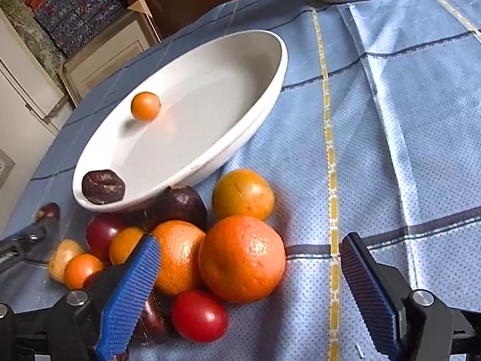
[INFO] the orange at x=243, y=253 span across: 4.3 centimeters
